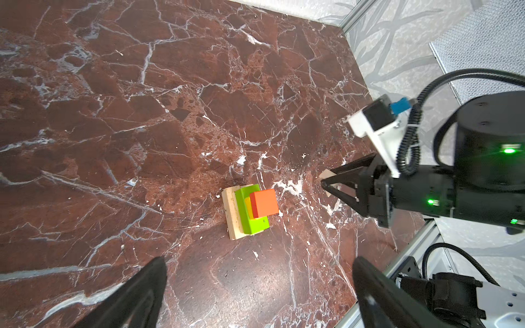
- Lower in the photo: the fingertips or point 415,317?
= point 415,317
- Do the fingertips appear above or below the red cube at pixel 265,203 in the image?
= below
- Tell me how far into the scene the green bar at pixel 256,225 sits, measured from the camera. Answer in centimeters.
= 25.3
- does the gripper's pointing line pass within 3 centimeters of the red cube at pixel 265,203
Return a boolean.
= false
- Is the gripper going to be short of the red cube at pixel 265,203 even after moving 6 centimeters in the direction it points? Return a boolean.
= true
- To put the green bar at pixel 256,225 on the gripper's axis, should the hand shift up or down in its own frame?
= down
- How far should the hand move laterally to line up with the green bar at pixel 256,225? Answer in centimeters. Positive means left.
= +0.5
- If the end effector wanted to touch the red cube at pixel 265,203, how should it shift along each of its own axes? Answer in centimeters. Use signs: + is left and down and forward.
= (-0.8, +5.7, +12.3)
